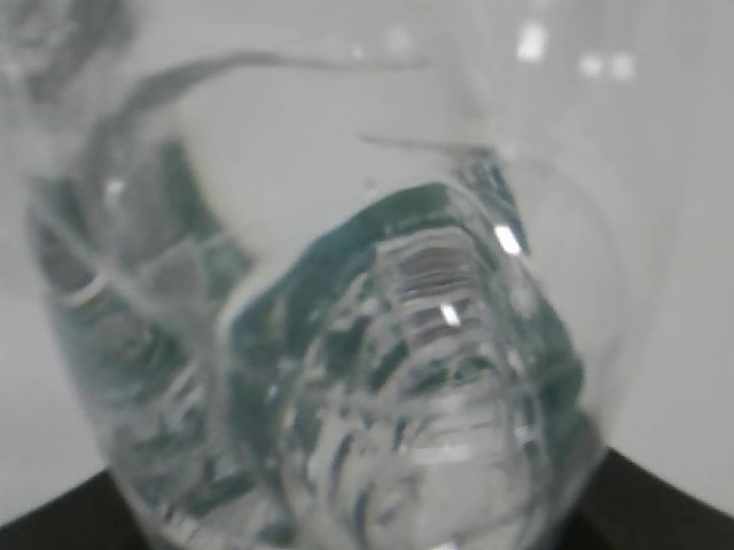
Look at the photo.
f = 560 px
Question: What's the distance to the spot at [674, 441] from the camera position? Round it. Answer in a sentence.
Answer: It's roughly 35 centimetres from the lens.

